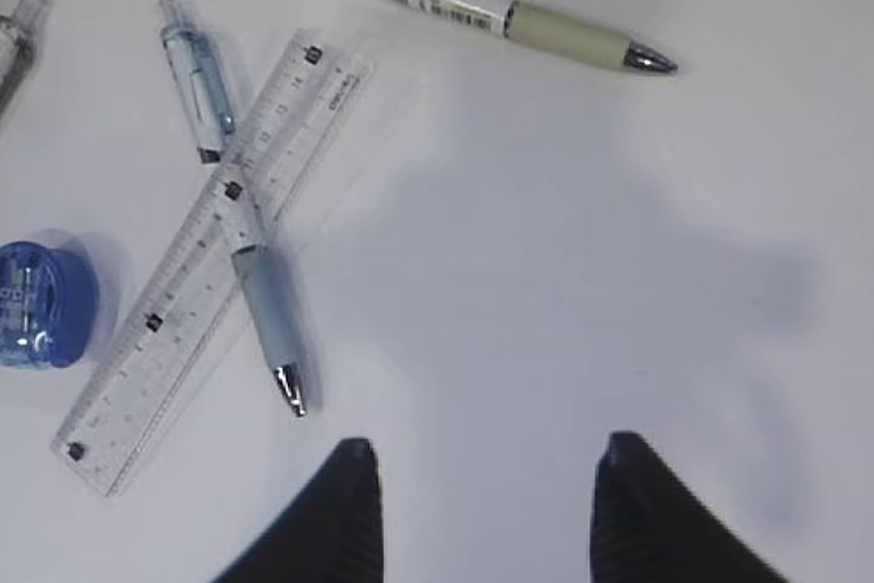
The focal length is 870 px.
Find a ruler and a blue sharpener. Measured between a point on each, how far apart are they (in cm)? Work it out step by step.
Ruler: at (103, 436), depth ≈ 28.5 cm
Blue sharpener: at (32, 297), depth ≈ 27.8 cm
Gap in the image plane ≈ 4.9 cm
Depth gap = 28.5 - 27.8 = 0.7 cm
Straight-line distance = sqrt(gap in the image plane^2 + depth gap^2) = sqrt(4.9^2 + 0.7^2) = 4.9 cm
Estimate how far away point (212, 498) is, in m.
0.276
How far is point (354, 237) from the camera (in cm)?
28.0
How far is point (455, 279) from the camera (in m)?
0.272
